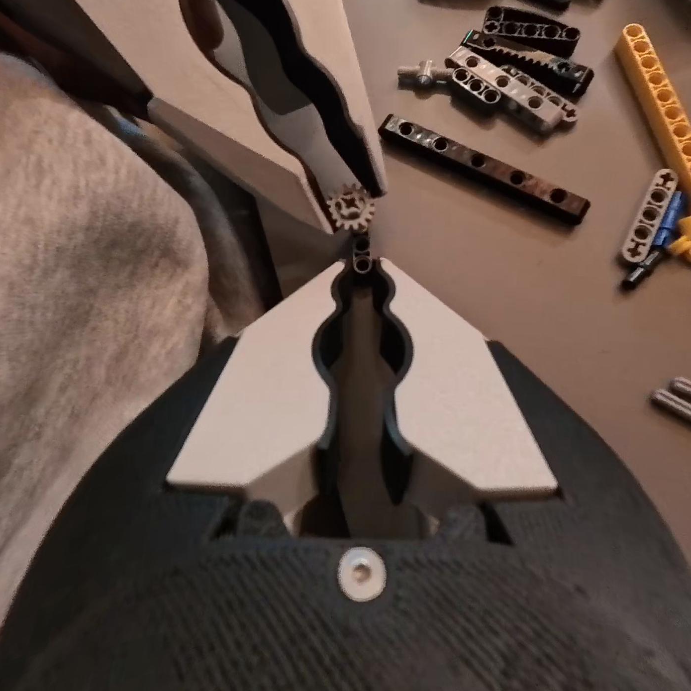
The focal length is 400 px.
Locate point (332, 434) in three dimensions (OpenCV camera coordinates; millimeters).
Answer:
(-2, 16, 76)

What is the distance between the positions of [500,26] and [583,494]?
183 mm

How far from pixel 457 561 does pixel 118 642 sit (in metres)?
0.040

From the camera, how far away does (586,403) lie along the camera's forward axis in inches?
5.24

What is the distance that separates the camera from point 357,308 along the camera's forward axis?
153 millimetres

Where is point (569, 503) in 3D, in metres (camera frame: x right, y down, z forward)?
(0.035, 0.024, 0.063)

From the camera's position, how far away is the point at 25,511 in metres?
0.104

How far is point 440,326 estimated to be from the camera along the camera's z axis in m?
0.097

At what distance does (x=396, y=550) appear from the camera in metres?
0.056

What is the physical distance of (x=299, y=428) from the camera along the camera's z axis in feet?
0.248

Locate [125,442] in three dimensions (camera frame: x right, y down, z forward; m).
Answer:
(-0.038, 0.016, 0.075)

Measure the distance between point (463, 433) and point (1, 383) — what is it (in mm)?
98

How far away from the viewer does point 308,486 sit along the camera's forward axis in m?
0.076

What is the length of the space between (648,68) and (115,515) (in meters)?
0.212

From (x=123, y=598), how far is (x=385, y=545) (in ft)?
0.105

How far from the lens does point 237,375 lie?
3.41 inches

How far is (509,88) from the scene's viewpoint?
14.6cm

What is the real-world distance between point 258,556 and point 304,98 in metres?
0.141
